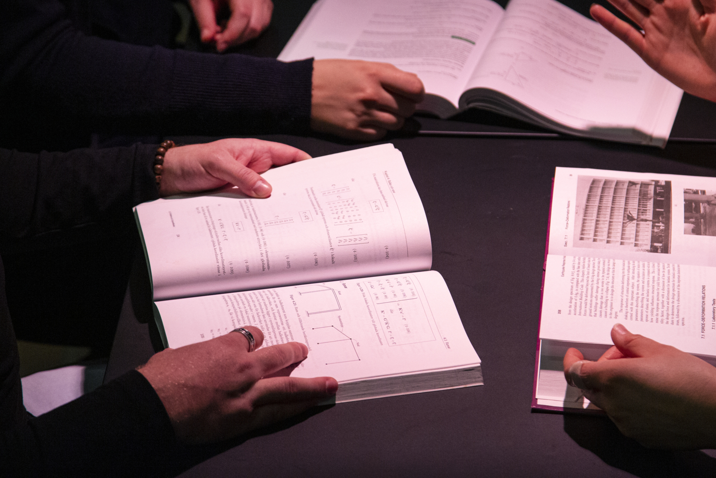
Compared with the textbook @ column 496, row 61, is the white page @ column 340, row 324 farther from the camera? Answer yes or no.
no
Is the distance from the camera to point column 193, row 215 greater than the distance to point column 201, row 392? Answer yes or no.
yes
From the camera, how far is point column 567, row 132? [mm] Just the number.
914
